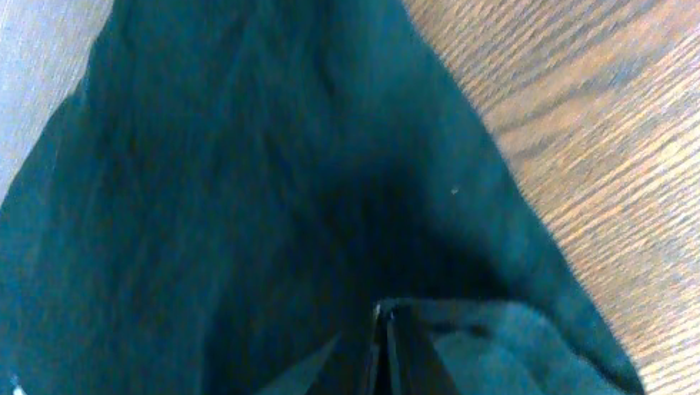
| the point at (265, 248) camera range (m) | 0.222 |
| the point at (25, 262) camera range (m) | 0.350 |
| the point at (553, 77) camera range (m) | 0.141 |
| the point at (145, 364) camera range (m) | 0.295 |
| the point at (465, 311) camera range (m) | 0.171 |
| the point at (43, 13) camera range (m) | 0.280 |
